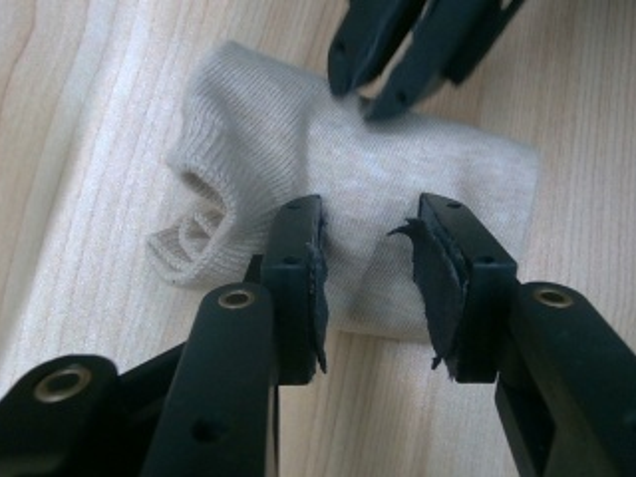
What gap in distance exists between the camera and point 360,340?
122 mm

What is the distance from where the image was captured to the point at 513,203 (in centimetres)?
9.5

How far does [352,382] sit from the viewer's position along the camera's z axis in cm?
12.0

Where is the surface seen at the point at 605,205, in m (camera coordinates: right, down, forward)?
(0.091, -0.010, 0.132)

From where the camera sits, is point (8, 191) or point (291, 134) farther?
point (8, 191)

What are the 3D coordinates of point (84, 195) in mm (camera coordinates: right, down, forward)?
(-68, -12, 128)

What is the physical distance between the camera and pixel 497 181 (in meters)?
0.10

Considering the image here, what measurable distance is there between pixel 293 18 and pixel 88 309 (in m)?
0.11

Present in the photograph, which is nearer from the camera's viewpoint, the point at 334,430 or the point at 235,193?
the point at 235,193

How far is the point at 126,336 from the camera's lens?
4.76 inches

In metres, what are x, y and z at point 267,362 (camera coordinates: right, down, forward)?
(-0.007, 0.017, 0.059)

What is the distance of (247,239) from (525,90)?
10.7cm

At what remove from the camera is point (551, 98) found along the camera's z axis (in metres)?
0.14

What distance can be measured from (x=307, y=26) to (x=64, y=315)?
114 millimetres

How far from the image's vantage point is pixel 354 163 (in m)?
0.10

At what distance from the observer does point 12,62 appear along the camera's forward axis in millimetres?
135

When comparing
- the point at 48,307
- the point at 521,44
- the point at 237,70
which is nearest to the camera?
the point at 237,70

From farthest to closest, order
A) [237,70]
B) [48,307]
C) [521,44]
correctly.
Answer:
[521,44], [48,307], [237,70]

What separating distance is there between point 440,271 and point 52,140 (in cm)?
11.9

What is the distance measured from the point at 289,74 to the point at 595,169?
0.335 feet

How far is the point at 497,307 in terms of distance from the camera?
2.84 inches

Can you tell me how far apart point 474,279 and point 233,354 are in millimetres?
40
